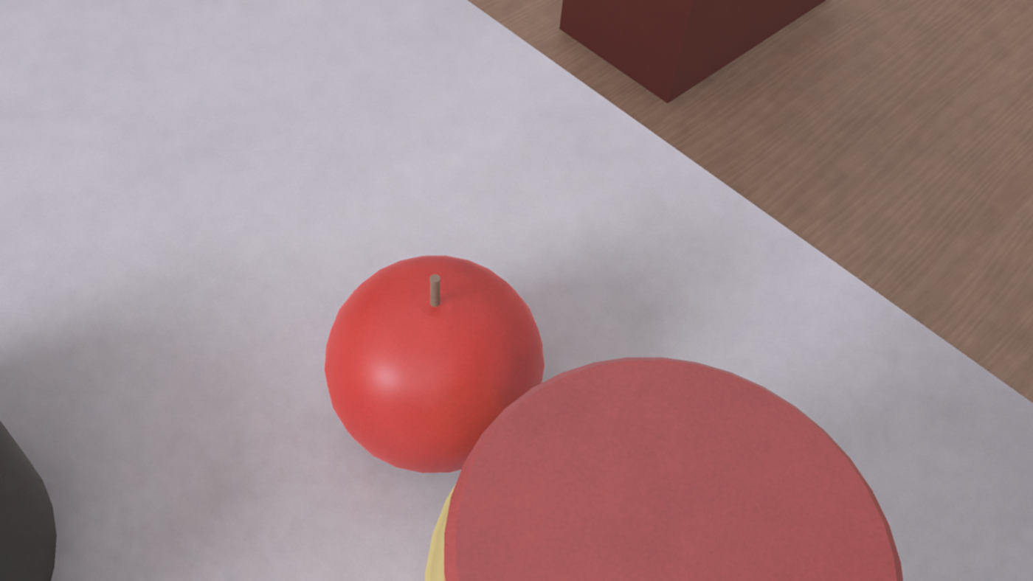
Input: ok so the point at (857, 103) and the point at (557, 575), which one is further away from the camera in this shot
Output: point at (857, 103)
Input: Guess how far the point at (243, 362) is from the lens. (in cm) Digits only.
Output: 29.1
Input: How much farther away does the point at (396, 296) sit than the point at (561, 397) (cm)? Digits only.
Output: 6.4
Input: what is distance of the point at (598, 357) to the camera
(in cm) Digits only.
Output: 30.0
